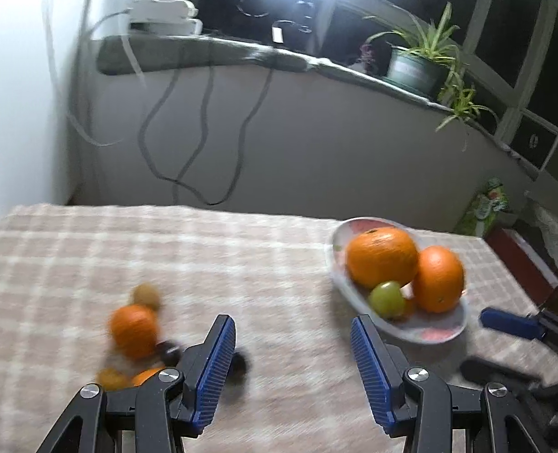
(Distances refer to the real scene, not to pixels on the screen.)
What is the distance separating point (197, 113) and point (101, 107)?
208mm

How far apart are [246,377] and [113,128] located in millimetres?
530

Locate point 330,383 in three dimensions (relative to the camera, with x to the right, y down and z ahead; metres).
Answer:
(0.039, 0.121, 0.190)

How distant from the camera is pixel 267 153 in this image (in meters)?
0.60

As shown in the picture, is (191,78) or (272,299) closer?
(272,299)

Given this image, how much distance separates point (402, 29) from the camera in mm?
1054

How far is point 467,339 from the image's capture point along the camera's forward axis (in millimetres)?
250

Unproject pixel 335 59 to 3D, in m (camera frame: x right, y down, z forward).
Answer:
(0.254, -0.805, 1.153)

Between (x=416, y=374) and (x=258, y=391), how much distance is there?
0.14m

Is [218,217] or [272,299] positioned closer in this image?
[272,299]

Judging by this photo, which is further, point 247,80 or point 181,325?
point 247,80

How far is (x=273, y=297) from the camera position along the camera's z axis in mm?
249

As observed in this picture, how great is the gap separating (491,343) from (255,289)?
0.977ft

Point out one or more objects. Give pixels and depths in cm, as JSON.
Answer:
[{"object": "green bag", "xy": [488, 208], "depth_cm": 76.6}, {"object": "mandarin", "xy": [134, 331], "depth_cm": 16.0}, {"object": "floral plate", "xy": [444, 331], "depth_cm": 22.1}, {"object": "kiwi-coloured fruit", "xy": [146, 296], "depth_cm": 19.3}]

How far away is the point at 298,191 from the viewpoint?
67.5 centimetres

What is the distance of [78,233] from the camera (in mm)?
244

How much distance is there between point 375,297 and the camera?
0.22 metres

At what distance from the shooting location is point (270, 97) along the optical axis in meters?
0.52
